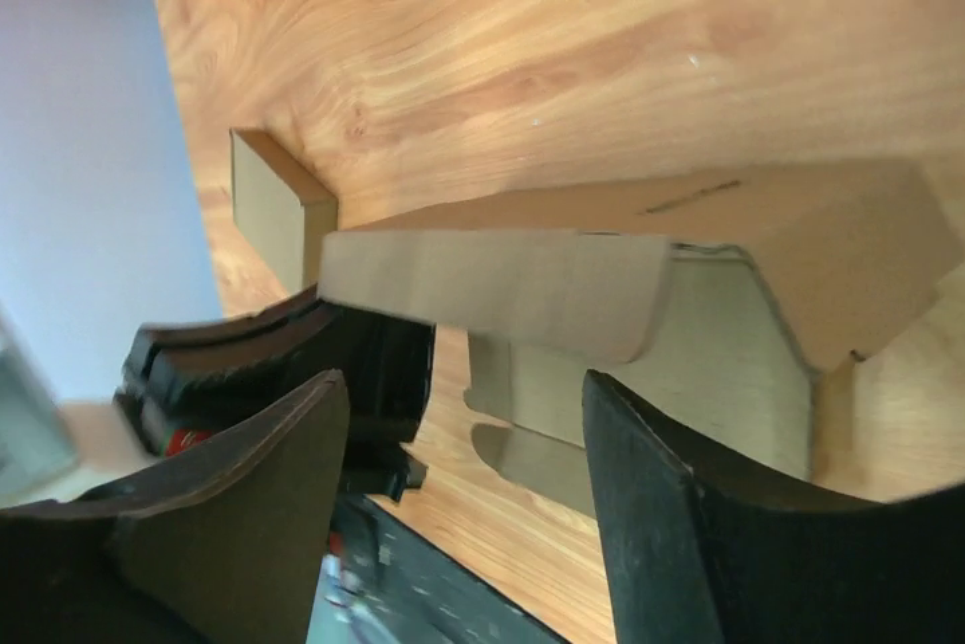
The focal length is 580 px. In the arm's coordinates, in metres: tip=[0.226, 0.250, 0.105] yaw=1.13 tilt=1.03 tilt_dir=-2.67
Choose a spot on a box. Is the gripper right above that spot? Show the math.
Box: at (716, 282)
Where the gripper would land: (658, 317)
Gap right in the picture ≈ 0.020 m
Gap up in the picture ≈ 0.016 m
Picture right, in the arm's axes = (cos(yaw), sin(yaw)) = (cos(1.13), sin(1.13)) = (0.427, 0.904)
Picture up, in the arm's axes = (-sin(yaw), cos(yaw)) = (-0.904, 0.427)
Move = gap right · picture right + gap up · picture up = 0.020 · (0.427, 0.904) + 0.016 · (-0.904, 0.427) = (-0.006, 0.025) m
Target = tip + move = (0.226, 0.250) + (-0.006, 0.025) = (0.220, 0.275) m
Distance to move = √((-0.006)² + 0.025²) = 0.026 m
Lined up (within 0.02 m)? 0.026 ≥ 0.02, so no
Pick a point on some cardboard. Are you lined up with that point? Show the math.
Cardboard: at (286, 207)
Where the gripper would land: (658, 317)
Gap right in the picture ≈ -0.271 m
Gap up in the picture ≈ 0.014 m
Picture right, in the arm's axes = (cos(yaw), sin(yaw)) = (cos(1.13), sin(1.13)) = (0.427, 0.904)
Picture up, in the arm's axes = (-sin(yaw), cos(yaw)) = (-0.904, 0.427)
Move = gap right · picture right + gap up · picture up = -0.271 · (0.427, 0.904) + 0.014 · (-0.904, 0.427) = (-0.128, -0.239) m
Target = tip + move = (0.226, 0.250) + (-0.128, -0.239) = (0.098, 0.011) m
Distance to move = √((-0.128)² + (-0.239)²) = 0.271 m
Lined up (within 0.02 m)? 0.271 ≥ 0.02, so no
